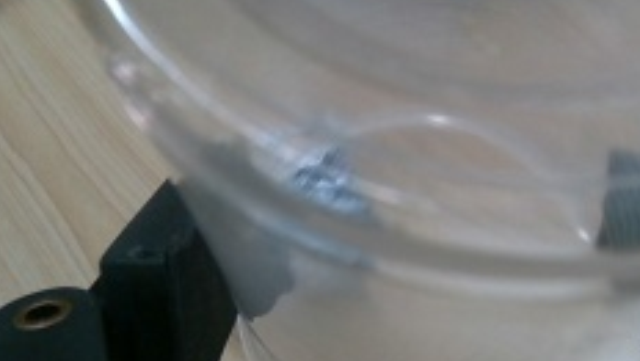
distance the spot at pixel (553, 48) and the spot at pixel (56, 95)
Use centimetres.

roughly 23.4 centimetres

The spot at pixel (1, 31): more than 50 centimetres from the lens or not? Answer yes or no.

no

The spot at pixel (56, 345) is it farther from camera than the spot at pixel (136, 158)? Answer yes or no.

no

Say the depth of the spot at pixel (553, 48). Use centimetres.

roughly 20.6 centimetres

